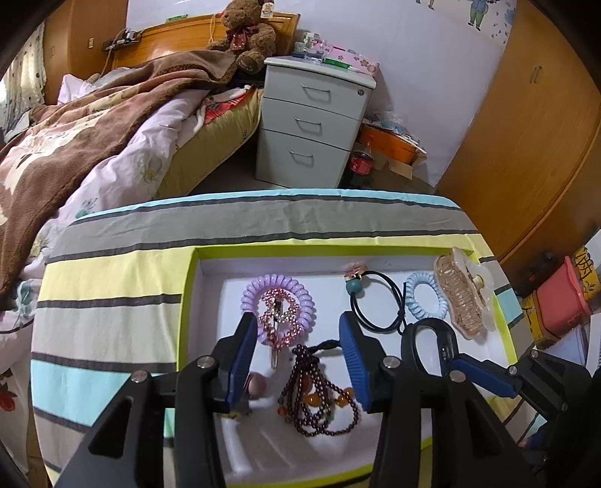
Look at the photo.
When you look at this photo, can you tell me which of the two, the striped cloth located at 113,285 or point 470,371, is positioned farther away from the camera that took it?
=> striped cloth located at 113,285
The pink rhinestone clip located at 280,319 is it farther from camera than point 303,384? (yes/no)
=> yes
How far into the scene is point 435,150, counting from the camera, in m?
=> 1.073
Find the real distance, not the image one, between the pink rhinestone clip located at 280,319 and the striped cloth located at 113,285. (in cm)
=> 14.0
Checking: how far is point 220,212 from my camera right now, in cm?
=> 20.7
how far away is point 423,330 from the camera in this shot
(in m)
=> 0.171
